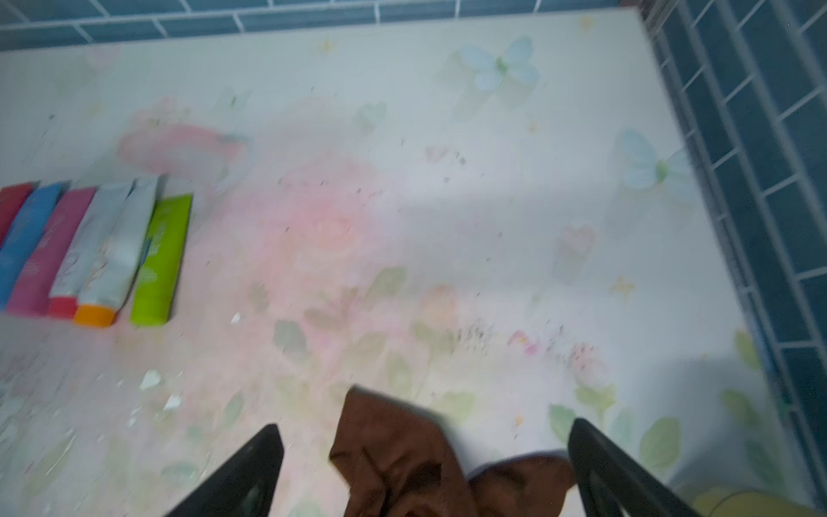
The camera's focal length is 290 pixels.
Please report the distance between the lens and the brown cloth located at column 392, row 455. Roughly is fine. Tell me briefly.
Somewhere near 28 cm.
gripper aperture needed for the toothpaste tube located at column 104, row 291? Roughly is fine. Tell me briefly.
Just about 5 cm.
